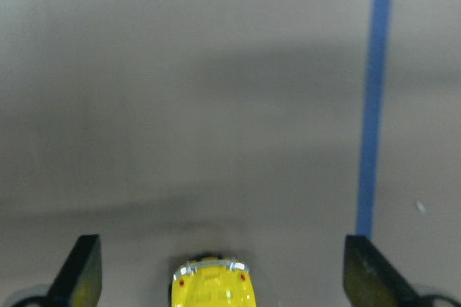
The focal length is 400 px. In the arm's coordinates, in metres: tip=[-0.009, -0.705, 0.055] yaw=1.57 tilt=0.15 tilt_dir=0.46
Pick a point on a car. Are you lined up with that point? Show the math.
Car: pixel (211, 287)
Going straight down, the gripper lands at: (203, 183)
Offset right in the picture ≈ 0.000 m
Offset up in the picture ≈ -0.045 m
Picture right, in the arm's axes = (cos(yaw), sin(yaw)) = (cos(1.57), sin(1.57)) = (0.001, 1.000)
Picture up, in the arm's axes = (-sin(yaw), cos(yaw)) = (-1.000, 0.001)
Move = offset right * picture right + offset up * picture up = 0.000 * (0.001, 1.000) + (-0.045) * (-1.000, 0.001) = (0.045, 0.000) m
Target = tip + move = (-0.009, -0.705) + (0.045, 0.000) = (0.036, -0.705) m
Length of the move = sqrt(0.045^2 + 0.000^2) = 0.045 m
Lined up (within 0.02 m)? 0.045 >= 0.02, so no
